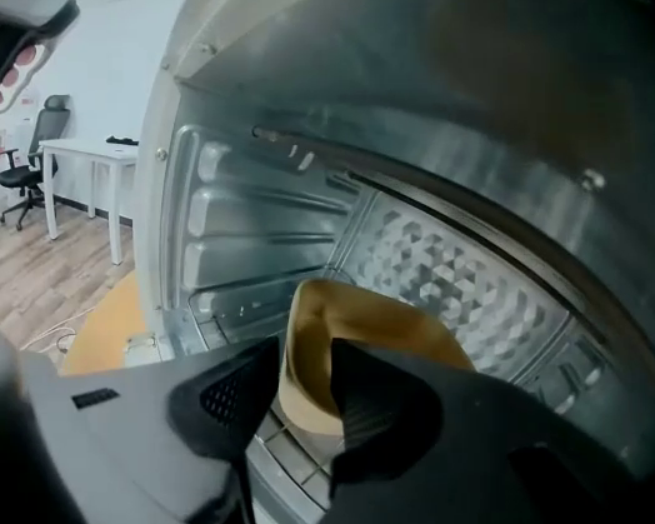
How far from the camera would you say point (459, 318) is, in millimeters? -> It's 206 mm away.
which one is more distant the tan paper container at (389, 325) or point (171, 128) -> That would be the tan paper container at (389, 325).
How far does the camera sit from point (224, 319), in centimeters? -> Around 18.2 cm.
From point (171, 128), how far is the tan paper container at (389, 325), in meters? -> 0.203 m or so.
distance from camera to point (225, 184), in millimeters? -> It's 106 mm away.
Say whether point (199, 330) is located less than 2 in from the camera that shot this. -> No
